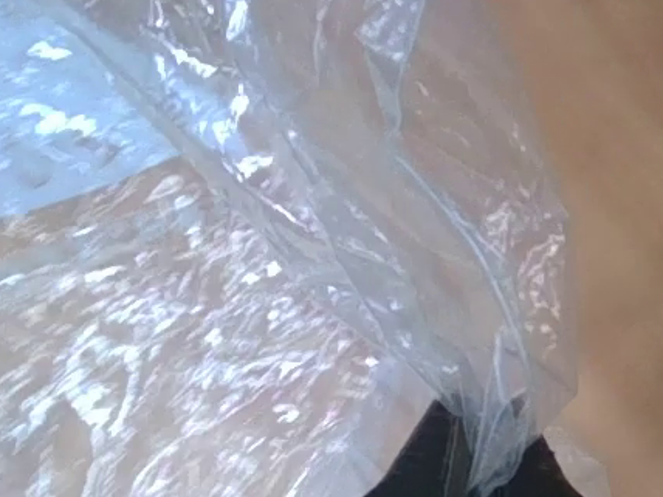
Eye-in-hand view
Prompt: State how much farther from the camera the bag located at (78,290) is than the point at (625,141). In centimeters, please. Format: JSON
Response: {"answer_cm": 4.8}

Prompt: Estimate depth: the point at (637,477). In centimeters, please. Format: JSON
Response: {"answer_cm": 20.9}

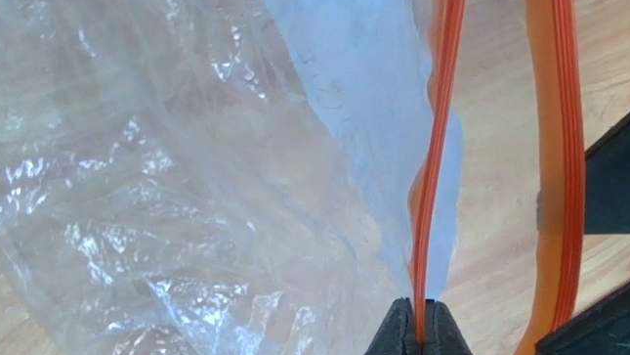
Prompt: State how much farther from the camera the point at (595,97) is than the point at (10,60). In centimeters, please. Format: JSON
Response: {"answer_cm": 6.6}

Prompt: Estimate depth: the point at (612,55). In centimeters, please. Format: JSON
Response: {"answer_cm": 36.5}

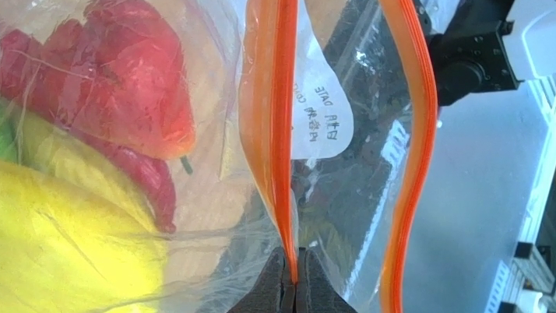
Prompt: Estimate depth: the zipper located at (274,89). In centimeters, please. Format: JSON
Response: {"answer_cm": 11.8}

